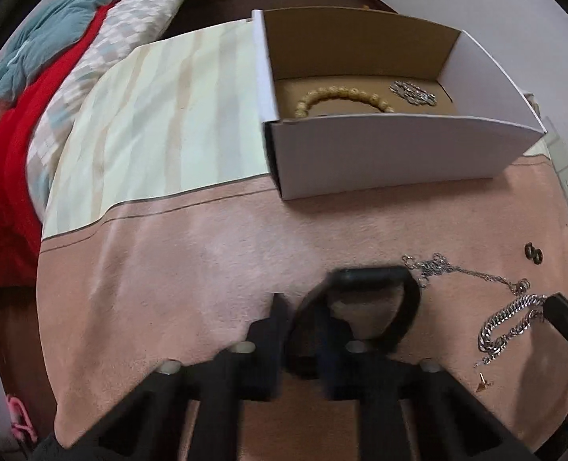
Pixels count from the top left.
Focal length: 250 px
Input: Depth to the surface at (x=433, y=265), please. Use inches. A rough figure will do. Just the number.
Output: 5
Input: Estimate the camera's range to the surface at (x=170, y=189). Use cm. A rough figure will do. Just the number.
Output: 15
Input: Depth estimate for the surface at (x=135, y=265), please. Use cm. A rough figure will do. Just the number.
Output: 14
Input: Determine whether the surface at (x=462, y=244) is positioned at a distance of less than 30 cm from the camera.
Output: Yes
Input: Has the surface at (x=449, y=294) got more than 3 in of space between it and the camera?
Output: Yes
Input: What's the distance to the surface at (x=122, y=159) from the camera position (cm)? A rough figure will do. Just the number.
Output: 17
